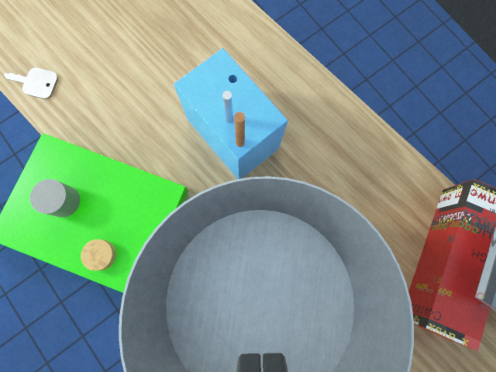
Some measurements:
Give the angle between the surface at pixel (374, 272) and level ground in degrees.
85 deg

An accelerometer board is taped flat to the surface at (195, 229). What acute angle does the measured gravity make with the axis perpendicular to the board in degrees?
76 deg

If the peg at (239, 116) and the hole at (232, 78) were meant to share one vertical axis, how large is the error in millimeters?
46 millimetres

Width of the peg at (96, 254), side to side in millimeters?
22 millimetres

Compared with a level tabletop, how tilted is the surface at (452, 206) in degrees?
90 deg

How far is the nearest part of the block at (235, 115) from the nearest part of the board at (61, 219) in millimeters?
37 millimetres

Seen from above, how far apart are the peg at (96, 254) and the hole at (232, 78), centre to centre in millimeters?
153 millimetres

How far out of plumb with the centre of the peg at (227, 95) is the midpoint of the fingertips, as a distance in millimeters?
134 millimetres

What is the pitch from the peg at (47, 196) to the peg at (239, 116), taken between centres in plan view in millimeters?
138 millimetres

